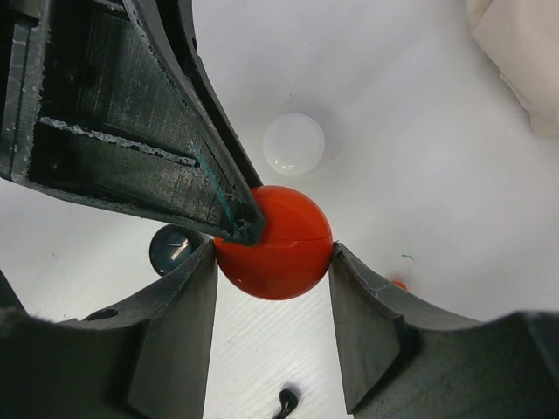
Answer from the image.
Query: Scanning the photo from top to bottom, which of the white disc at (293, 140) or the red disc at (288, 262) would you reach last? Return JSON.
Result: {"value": "the red disc"}
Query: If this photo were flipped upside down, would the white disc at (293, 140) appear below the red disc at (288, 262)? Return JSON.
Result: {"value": "yes"}
